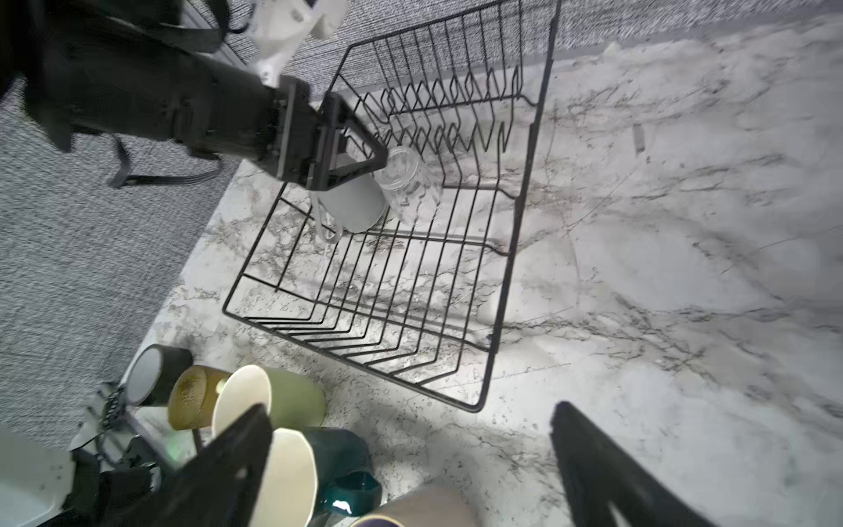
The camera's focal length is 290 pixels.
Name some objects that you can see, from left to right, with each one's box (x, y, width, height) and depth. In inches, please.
- dark gray cup: [125, 344, 68, 62]; 19.0 in
- beige cup: [168, 365, 63, 65]; 16.3 in
- light green mug: [211, 365, 115, 72]; 13.1 in
- black wire dish rack: [223, 0, 337, 412]; 15.2 in
- dark green mug: [250, 428, 132, 99]; 10.7 in

